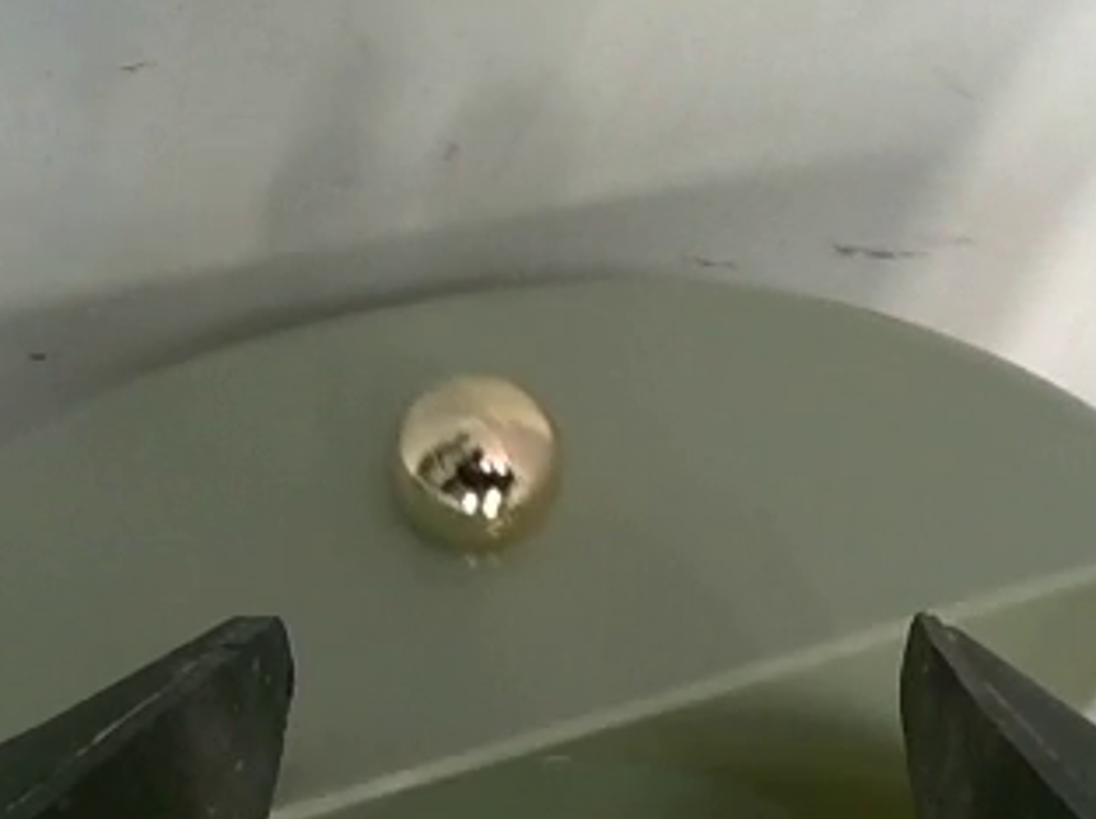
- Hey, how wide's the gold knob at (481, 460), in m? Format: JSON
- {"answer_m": 0.021}
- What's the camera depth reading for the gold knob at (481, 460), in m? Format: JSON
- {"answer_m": 0.174}
